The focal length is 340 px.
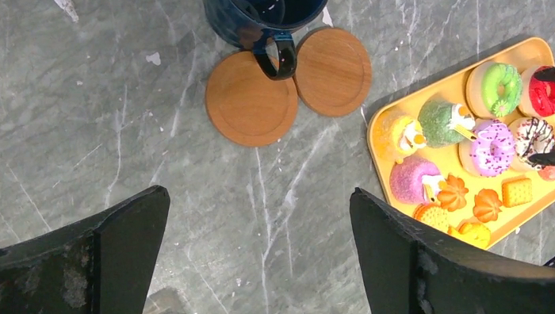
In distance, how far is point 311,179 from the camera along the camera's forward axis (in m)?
0.357

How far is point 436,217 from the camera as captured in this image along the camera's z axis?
400 mm

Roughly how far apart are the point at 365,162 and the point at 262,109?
0.436 ft

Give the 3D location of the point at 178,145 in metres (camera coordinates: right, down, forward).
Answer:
(-0.089, -0.010, 0.308)

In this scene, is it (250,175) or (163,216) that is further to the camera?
(250,175)

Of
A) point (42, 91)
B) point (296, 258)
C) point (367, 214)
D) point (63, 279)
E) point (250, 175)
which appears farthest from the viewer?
point (296, 258)

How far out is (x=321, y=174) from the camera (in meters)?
0.360

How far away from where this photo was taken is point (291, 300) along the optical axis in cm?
35.6

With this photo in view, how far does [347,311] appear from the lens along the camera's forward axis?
0.381m

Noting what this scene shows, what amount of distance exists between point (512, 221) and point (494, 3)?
283 mm

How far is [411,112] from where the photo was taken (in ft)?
1.289

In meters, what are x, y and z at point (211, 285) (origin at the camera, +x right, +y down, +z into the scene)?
(-0.063, 0.123, 0.326)

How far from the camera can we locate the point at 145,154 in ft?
0.979

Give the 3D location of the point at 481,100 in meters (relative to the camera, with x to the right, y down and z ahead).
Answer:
(0.238, -0.066, 0.399)

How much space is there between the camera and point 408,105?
1.281 ft

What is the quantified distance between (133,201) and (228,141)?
209mm

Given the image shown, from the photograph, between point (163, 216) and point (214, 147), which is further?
point (214, 147)

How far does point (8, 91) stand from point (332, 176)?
29.7cm

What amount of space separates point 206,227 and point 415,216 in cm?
24.0

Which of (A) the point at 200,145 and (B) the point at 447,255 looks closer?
(B) the point at 447,255

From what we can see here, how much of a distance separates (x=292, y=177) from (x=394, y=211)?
23.8 cm

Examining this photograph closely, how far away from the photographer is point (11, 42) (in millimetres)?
259

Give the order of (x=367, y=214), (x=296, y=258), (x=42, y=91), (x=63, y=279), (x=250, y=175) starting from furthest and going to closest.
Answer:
(x=296, y=258) → (x=250, y=175) → (x=42, y=91) → (x=367, y=214) → (x=63, y=279)
